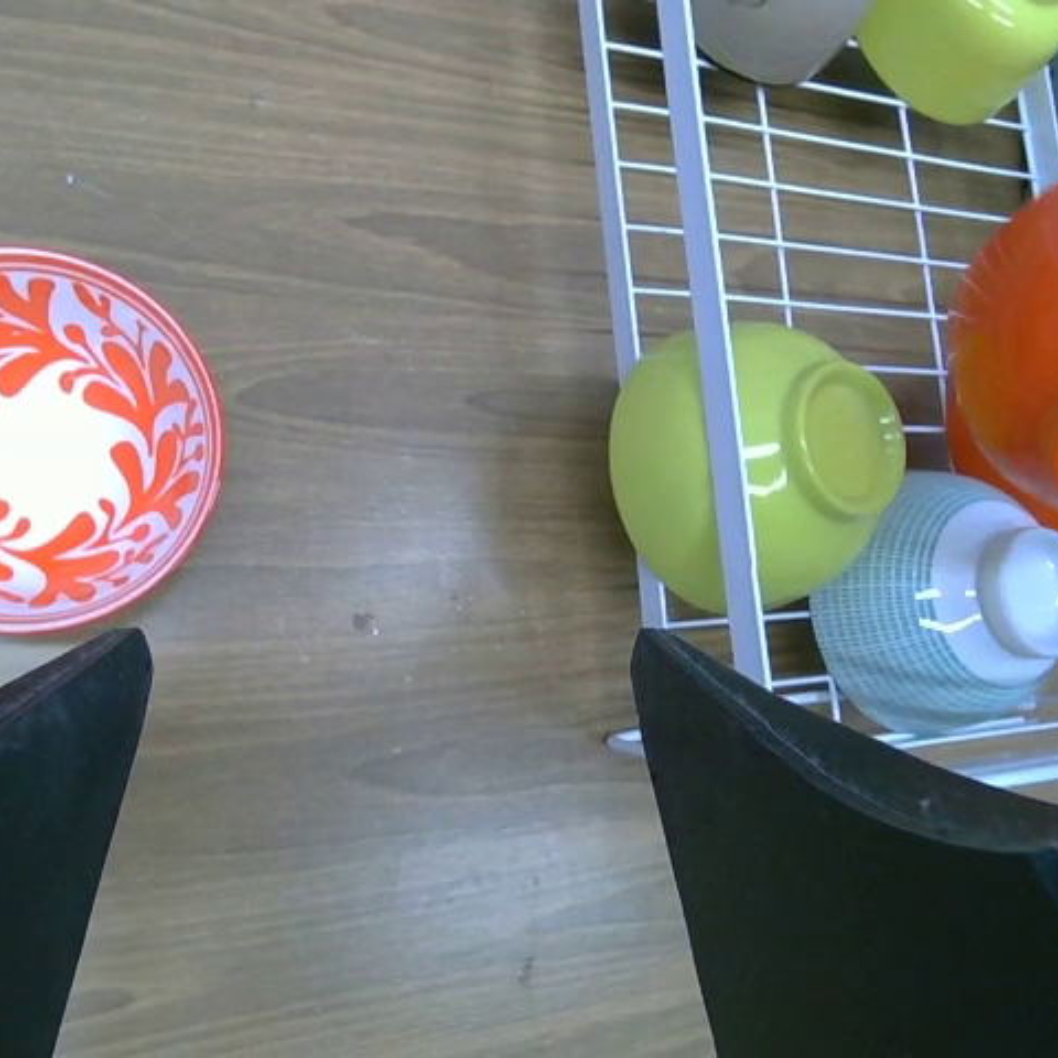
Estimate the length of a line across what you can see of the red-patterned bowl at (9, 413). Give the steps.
Physical size ≈ 11.4 cm
Edges: (8, 247), (8, 631)
Apparent size = 631 - 247 = 384 px
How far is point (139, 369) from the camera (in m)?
0.29
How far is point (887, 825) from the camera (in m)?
0.07
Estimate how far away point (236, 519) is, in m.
0.32
